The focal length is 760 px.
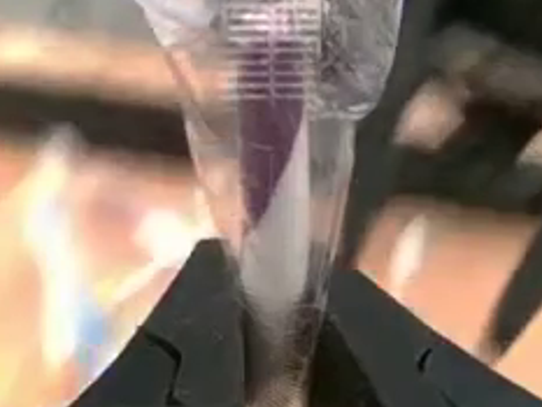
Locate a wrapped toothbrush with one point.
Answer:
[266,61]

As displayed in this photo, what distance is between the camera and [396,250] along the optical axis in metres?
0.493

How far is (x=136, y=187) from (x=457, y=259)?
21.6 centimetres

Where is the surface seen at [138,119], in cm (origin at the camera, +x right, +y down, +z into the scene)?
(-10.2, -6.4, 56.5)

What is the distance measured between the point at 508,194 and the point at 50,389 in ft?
1.055

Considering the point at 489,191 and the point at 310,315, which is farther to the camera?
the point at 489,191

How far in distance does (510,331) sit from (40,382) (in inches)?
10.89

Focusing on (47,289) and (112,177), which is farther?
(112,177)

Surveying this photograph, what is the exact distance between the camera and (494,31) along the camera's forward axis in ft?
0.666

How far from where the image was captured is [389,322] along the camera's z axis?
3.20 inches

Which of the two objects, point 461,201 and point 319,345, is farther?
point 461,201

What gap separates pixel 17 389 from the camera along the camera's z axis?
14.64 inches

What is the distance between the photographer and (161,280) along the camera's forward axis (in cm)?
44.5

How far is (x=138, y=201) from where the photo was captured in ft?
1.653

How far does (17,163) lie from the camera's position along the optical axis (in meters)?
0.524

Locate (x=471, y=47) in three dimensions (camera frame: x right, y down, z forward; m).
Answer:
(0.053, -0.042, 0.207)

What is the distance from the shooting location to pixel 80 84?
0.599m
